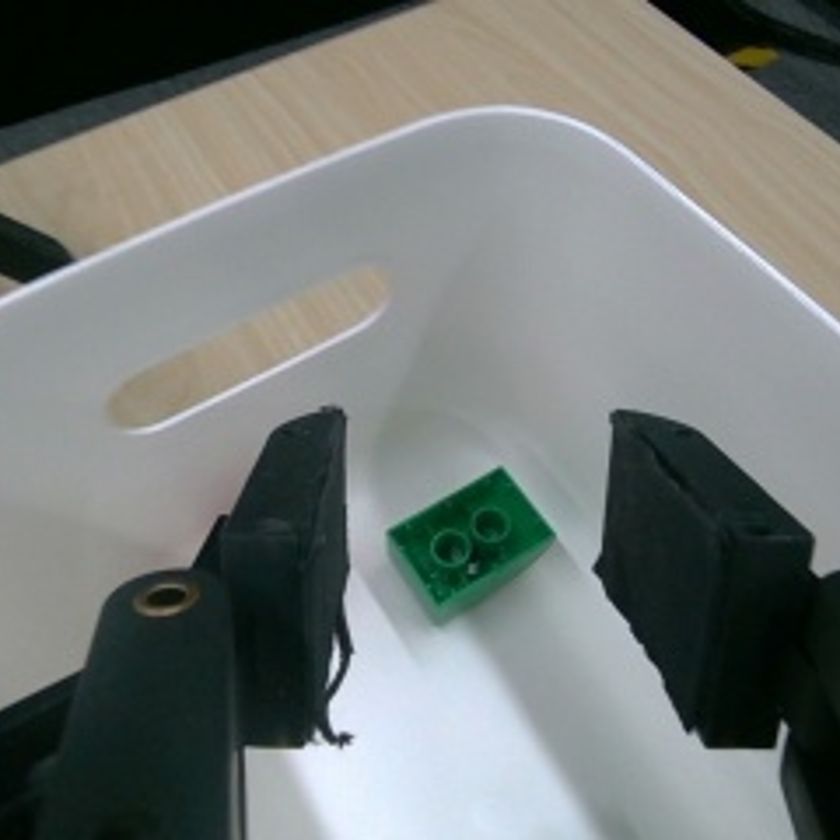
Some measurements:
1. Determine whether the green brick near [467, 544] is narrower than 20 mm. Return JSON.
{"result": false}
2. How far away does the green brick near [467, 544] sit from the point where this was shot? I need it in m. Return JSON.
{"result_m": 0.250}
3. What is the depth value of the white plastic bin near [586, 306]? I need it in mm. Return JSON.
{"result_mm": 210}
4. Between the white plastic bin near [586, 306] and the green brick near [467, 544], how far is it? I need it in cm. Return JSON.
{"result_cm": 8.8}
